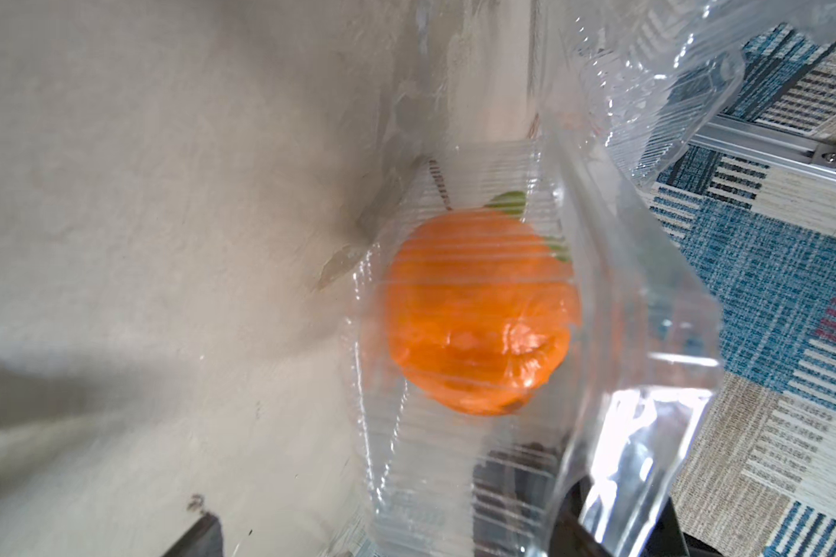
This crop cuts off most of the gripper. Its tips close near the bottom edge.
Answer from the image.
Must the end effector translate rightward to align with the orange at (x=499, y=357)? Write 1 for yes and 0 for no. 1
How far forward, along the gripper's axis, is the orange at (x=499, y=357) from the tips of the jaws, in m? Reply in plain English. The forward offset of the orange at (x=499, y=357) from the gripper's fingertips along the gripper's pointing direction is 0.041 m.
